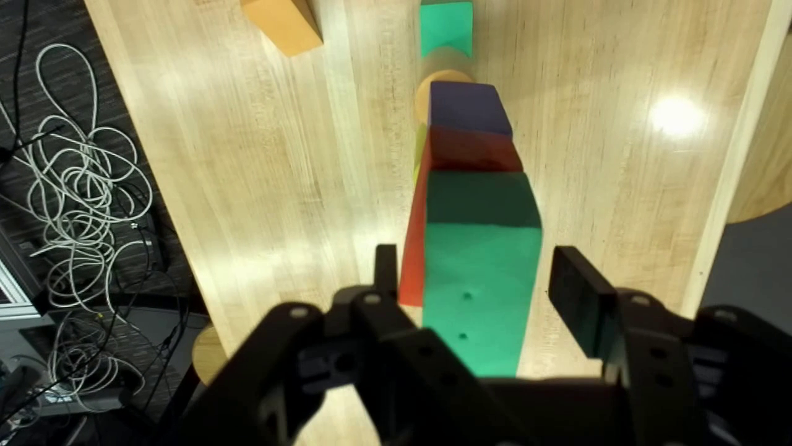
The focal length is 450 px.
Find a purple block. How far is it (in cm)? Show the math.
Position in the image: (466, 107)
Opposite edges: (430, 100), (505, 111)
Apparent span = sqrt((505 - 430)**2 + (111 - 100)**2) = 76 px
Real span ~ 3.8 cm
Distance from the camera = focal length * real span / apparent span = 450 * 3.8 / 76 = 22.5 cm
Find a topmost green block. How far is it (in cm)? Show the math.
Position in the image: (447, 17)
Opposite edges: (420, 29), (472, 29)
Apparent span = 472 - 420 = 52 px
Real span ~ 3.7 cm
Distance from the camera = focal length * real span / apparent span = 450 * 3.7 / 52 = 32.0 cm
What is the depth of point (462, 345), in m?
0.170
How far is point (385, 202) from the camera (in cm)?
48.5
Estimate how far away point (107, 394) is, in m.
1.896
